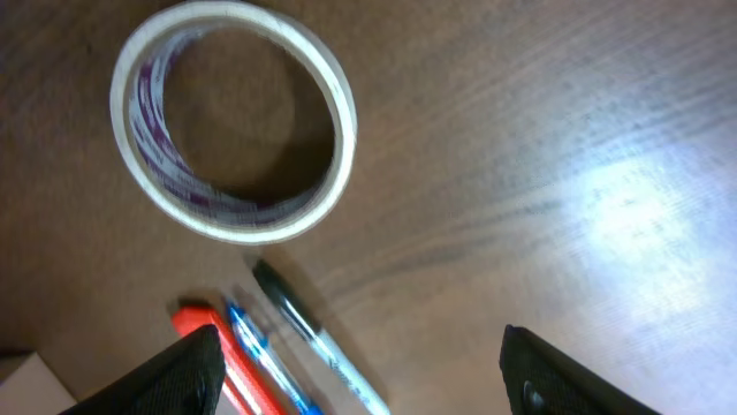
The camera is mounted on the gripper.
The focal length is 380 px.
Is the tan tape roll near (x=226, y=218) located on the left relative to the gripper in this image? Write 1 for yes and 0 for no.
1
am I lined up on the marker near (x=272, y=283) to within 30 mm
Write 1 for yes and 0 for no.
0
Along the approach axis, how far is the tan tape roll near (x=226, y=218) ahead of the jaws?
approx. 73 mm
Along the approach axis only, how far from the fingertips to the marker near (x=272, y=283)?
approx. 88 mm
